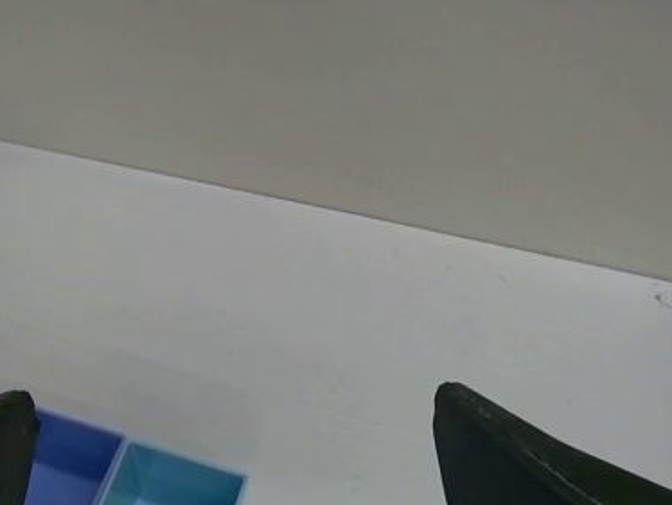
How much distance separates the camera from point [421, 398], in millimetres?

Around 519 millimetres.

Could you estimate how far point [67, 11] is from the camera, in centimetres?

Around 50.8 centimetres.

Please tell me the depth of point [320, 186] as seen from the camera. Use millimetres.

Around 605 millimetres.

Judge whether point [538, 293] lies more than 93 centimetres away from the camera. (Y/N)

N.

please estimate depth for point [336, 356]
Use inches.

Around 20.9 inches.

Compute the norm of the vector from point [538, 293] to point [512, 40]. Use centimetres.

Around 21.4 centimetres.

